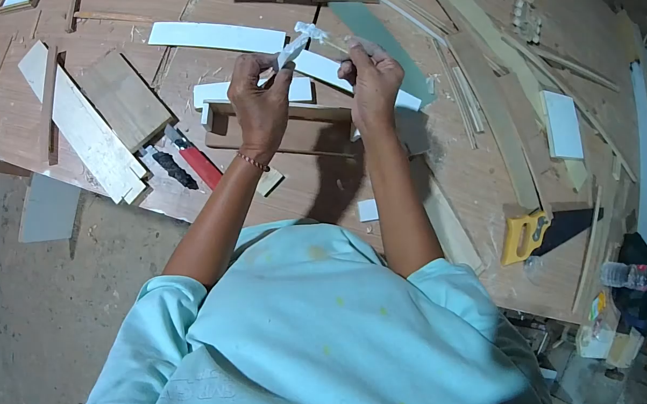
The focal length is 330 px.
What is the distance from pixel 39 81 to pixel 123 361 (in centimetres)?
63.7

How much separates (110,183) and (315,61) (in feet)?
1.415

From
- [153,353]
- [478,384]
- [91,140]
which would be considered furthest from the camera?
[91,140]

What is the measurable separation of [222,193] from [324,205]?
0.248 meters

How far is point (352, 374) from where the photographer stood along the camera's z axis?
0.689 feet

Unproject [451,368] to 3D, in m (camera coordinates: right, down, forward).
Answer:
(0.100, 0.120, 0.210)

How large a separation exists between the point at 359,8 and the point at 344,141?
0.299 meters

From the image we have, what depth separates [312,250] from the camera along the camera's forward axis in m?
0.359

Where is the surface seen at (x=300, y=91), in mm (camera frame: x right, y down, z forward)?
(-36, -190, 549)

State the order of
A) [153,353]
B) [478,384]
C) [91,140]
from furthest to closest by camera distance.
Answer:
[91,140] > [153,353] > [478,384]

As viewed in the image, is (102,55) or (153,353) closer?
(153,353)

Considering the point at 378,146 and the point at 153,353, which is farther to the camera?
the point at 378,146

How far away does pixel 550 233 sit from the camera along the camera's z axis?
0.624 meters

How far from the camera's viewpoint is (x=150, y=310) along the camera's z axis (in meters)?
0.254

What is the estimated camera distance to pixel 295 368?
21.2 cm

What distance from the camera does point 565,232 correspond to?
645mm

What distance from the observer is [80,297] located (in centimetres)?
114.7

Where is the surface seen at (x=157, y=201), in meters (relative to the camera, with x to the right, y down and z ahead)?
(-0.285, -0.002, 0.521)

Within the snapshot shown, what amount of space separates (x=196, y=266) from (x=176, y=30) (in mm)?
482

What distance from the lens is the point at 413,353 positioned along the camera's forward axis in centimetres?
22.5

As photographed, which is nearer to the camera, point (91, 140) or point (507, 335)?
point (507, 335)

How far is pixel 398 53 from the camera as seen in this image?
0.602 metres

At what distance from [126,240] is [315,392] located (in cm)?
130.6
